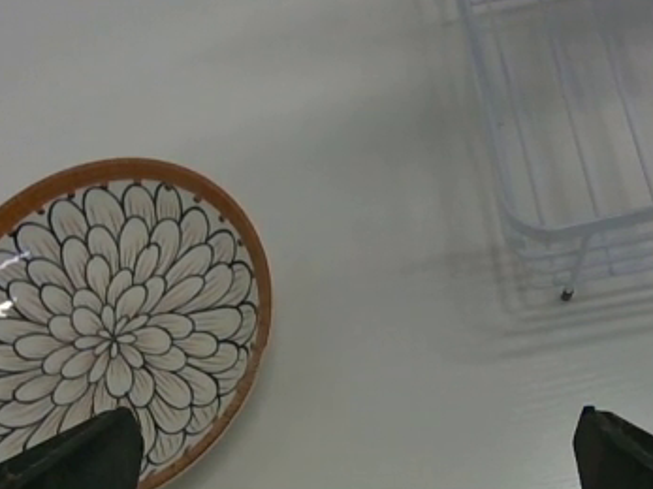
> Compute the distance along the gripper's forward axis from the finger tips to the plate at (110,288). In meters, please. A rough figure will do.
0.22
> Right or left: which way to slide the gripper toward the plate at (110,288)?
left
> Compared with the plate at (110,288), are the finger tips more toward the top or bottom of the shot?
bottom
